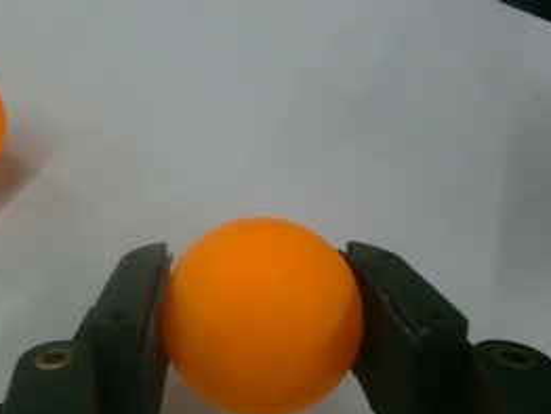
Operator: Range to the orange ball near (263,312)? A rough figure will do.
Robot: 7 cm.
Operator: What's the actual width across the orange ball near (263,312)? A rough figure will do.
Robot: 3 cm.
